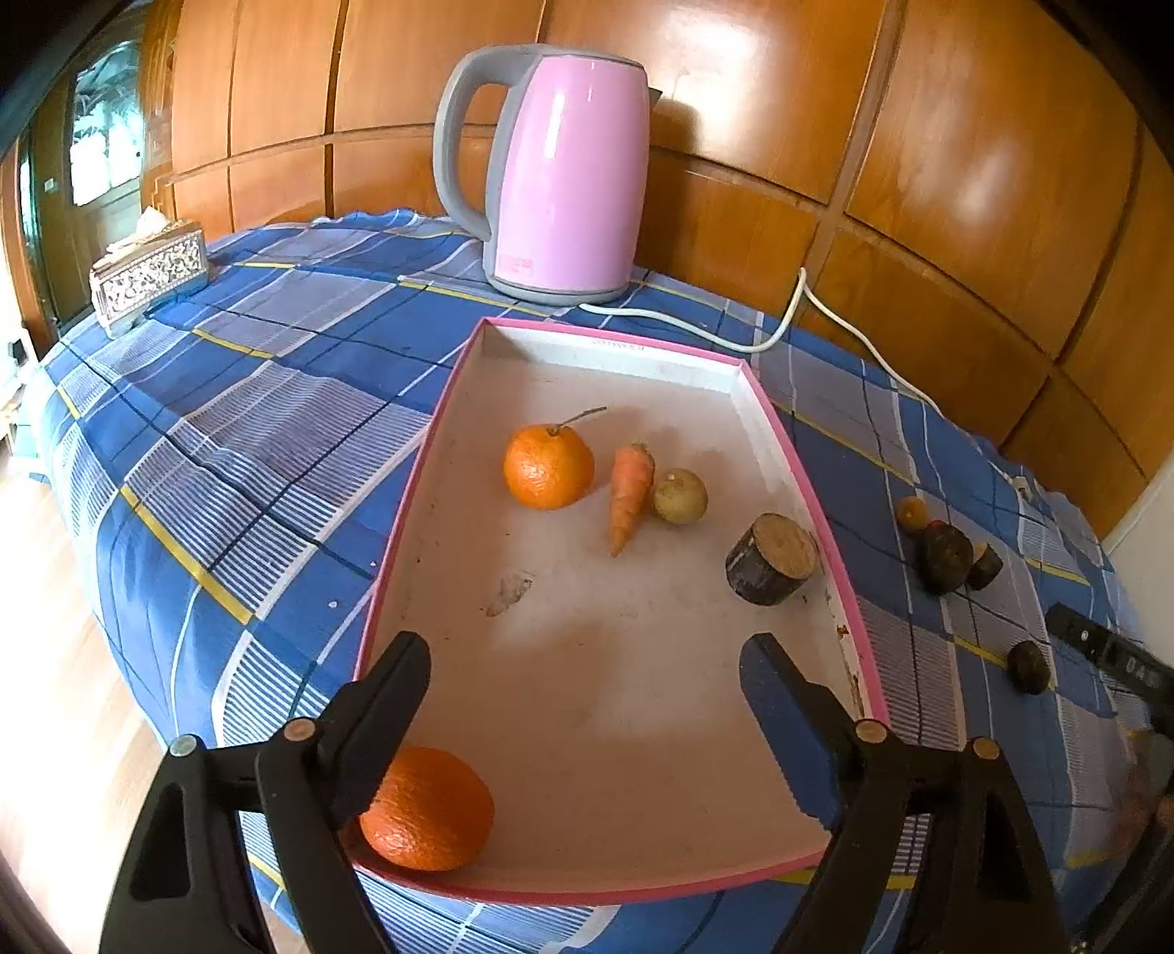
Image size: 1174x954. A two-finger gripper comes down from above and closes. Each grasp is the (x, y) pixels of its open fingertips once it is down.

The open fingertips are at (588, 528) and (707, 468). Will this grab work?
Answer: No

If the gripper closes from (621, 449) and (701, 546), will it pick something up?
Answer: Yes

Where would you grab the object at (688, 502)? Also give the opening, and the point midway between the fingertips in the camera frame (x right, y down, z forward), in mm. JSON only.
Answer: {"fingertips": [[609, 446], [685, 556]], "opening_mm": 75, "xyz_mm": [29, -7, 216]}

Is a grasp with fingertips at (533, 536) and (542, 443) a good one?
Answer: Yes

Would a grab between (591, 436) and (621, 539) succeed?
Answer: No

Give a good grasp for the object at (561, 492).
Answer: [[484, 483], [610, 491]]

